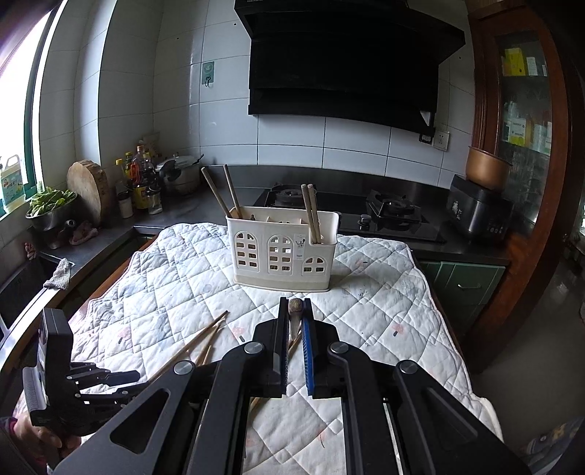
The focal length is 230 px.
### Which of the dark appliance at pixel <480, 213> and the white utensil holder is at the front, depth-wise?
the white utensil holder

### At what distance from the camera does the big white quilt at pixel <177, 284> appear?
43.0 cm

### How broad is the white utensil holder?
18.8 cm

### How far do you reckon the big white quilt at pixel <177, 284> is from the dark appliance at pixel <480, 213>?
101.0 cm

